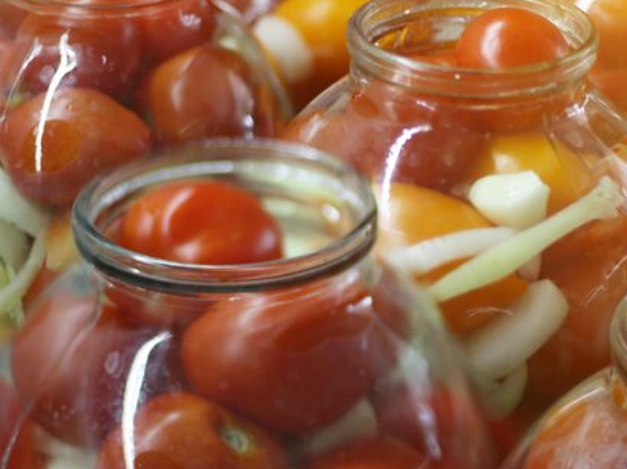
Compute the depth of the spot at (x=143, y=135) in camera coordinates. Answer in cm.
77.6 centimeters from the camera.
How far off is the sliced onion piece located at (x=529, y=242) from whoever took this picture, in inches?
That's 27.2 inches.
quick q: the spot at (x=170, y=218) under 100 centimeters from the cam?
yes
